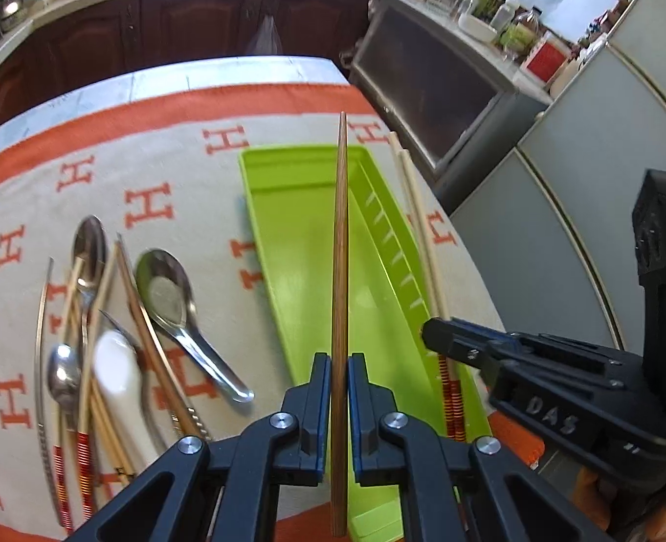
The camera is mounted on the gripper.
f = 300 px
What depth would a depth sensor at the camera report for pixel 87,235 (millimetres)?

approx. 178 mm

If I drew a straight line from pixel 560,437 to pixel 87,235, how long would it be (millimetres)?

approx. 298 mm

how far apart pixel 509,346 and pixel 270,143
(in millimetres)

approx. 285 mm

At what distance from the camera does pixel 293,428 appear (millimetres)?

approx. 73 mm

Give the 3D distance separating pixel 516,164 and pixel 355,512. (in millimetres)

approx. 650 mm

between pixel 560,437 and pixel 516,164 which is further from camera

pixel 516,164

